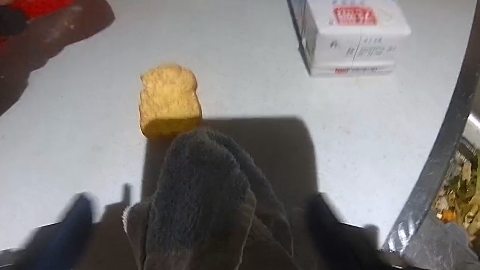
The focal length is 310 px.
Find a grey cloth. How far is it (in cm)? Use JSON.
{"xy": [215, 236], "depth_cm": 8.9}
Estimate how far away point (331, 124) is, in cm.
16.8
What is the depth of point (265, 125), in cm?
17.5
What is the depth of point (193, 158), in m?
0.113
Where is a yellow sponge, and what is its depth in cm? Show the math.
Location: (168, 99)
Edges: (138, 102), (198, 98)
Span in the image = sqrt((198 - 138)^2 + (102 - 98)^2) = 60 px
Real span: about 3.8 cm
Depth = focal length * real span / span in the image = 310 * 3.8 / 60 = 19.6 cm
